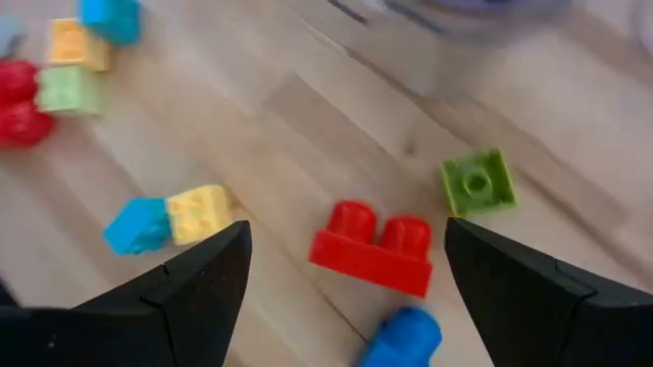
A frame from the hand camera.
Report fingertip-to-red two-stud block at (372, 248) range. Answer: 6.5 centimetres
